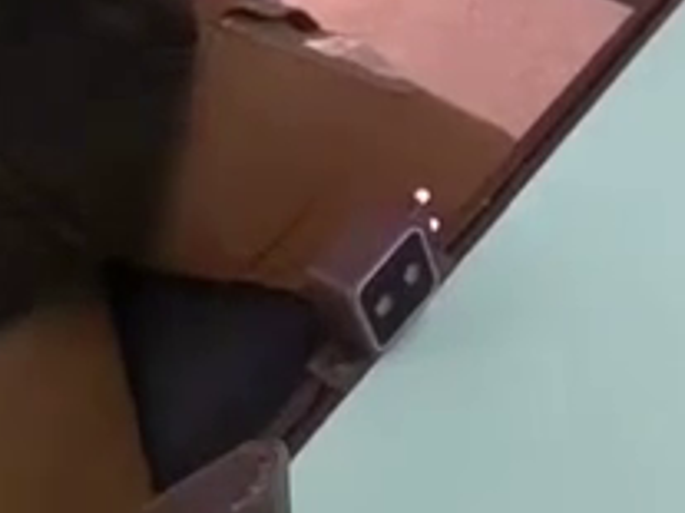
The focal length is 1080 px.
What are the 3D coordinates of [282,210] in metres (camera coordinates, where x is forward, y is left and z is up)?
(0.885, 0.045, 0.036)

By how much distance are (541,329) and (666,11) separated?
204 millimetres

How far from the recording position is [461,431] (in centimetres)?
43.6

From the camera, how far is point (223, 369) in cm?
88.3

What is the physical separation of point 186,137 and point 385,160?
0.157 meters

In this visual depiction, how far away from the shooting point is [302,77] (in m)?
0.877

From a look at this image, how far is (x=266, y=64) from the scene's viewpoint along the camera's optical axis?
2.892 ft

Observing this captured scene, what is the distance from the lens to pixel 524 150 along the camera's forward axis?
51.8 cm

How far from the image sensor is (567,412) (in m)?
0.431

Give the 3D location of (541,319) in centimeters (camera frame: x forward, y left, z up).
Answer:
(46.0, -8.5, -2.7)

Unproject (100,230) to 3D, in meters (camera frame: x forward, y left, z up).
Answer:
(0.861, 0.183, 0.019)

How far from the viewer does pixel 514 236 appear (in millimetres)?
488

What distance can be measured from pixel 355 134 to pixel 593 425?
475mm

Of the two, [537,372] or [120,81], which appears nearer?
[537,372]

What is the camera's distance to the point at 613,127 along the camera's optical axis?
51.4 centimetres

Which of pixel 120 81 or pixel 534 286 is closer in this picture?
pixel 534 286

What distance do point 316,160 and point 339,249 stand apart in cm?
43.7

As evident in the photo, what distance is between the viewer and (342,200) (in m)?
0.874

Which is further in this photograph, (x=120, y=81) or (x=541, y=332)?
(x=120, y=81)

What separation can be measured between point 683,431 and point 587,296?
75 millimetres

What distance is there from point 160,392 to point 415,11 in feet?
3.167
